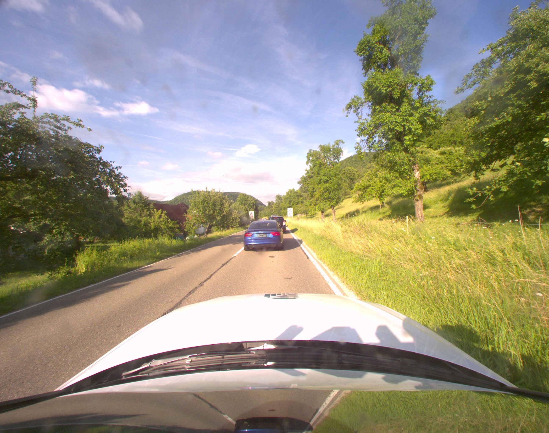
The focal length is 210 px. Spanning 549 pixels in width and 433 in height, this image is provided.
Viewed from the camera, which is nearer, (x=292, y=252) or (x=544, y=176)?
(x=544, y=176)

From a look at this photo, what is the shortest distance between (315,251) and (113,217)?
57.1ft

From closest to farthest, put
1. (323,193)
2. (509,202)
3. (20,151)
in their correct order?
(20,151), (509,202), (323,193)

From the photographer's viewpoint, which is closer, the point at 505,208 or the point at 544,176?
the point at 544,176

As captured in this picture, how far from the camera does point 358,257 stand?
20.7ft

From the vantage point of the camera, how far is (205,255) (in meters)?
8.78

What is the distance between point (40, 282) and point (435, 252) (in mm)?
16622

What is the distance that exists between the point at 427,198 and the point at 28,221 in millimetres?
20733

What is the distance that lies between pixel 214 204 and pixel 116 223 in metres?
10.5

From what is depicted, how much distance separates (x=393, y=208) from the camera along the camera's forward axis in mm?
17807

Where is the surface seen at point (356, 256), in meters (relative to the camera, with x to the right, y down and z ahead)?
(2.38, 1.25, 6.22)

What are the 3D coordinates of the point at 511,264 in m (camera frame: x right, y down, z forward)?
(3.47, 0.72, 3.06)

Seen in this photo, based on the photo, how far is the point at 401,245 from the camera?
20.6ft

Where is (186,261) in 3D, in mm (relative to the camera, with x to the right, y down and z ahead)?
(-3453, 1703, 7688)

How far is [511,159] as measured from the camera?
19.1ft

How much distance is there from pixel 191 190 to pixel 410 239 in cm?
2558

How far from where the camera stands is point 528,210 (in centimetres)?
726

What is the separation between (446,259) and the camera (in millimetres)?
4075

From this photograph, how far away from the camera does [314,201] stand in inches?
1036

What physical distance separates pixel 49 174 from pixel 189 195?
20.1 metres

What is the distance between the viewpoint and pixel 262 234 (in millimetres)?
8677

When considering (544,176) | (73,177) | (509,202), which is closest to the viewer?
(544,176)

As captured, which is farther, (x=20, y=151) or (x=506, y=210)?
(x=506, y=210)
